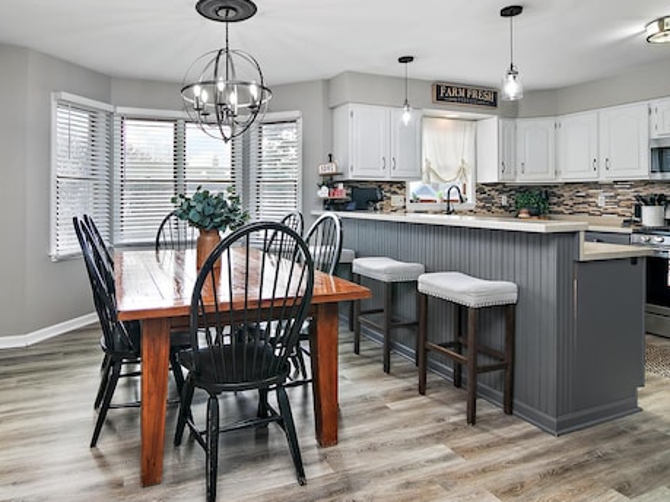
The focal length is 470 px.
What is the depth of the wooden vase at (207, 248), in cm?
274.2
